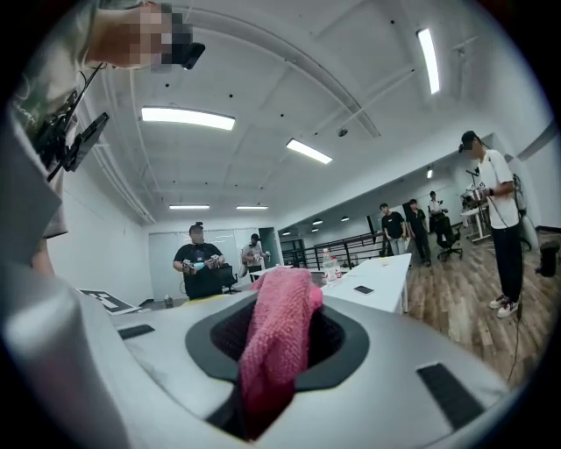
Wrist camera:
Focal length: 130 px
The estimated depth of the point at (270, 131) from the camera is 252 centimeters.
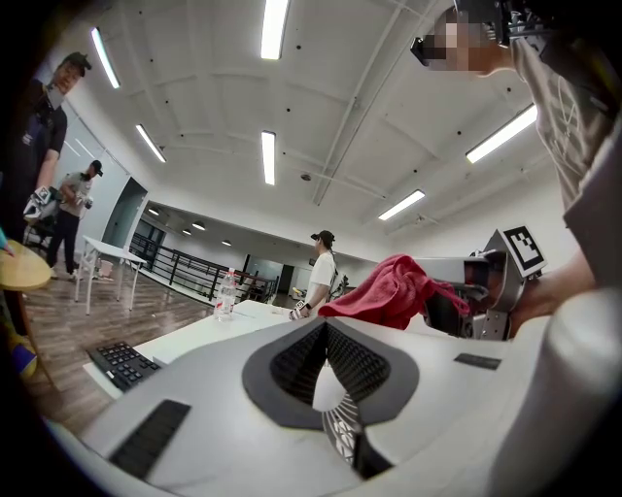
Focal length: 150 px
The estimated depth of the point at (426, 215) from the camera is 286 centimeters.
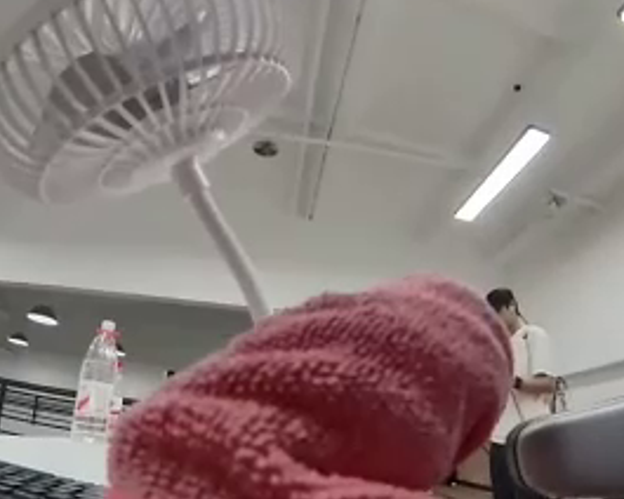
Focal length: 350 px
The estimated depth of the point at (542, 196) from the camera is 333 centimeters.
